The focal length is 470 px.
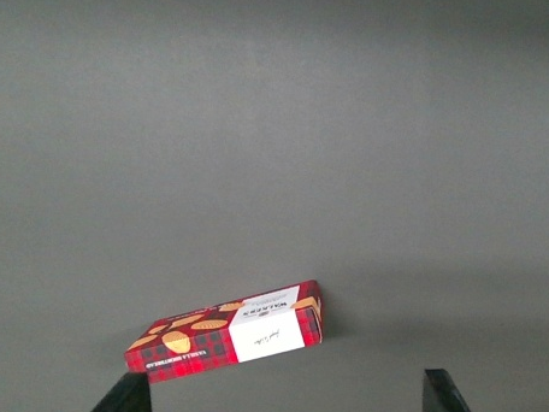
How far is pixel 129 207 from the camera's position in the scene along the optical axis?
575 millimetres

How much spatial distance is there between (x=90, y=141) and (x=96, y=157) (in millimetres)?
19

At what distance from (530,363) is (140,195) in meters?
0.519

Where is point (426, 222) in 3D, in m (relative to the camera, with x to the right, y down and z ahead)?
(0.180, 0.019, 0.537)

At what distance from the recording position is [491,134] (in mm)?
516

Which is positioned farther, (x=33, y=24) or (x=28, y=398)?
(x=28, y=398)

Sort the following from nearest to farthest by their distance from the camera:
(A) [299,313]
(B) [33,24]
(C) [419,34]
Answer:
(A) [299,313] → (C) [419,34] → (B) [33,24]

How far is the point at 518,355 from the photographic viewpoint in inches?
21.47

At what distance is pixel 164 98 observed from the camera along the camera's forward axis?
0.553 metres

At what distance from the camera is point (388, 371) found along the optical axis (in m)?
0.567

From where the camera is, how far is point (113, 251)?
0.584 metres

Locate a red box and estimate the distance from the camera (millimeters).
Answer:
[230,331], 466 millimeters

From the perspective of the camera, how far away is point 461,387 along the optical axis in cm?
59.4

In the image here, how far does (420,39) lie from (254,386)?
0.458 meters

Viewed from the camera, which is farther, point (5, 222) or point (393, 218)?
point (5, 222)

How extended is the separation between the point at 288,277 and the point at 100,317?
241mm

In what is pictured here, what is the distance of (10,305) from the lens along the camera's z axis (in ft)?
1.991

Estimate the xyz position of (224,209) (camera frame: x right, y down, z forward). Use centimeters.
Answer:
(-5.8, 0.4, 56.3)
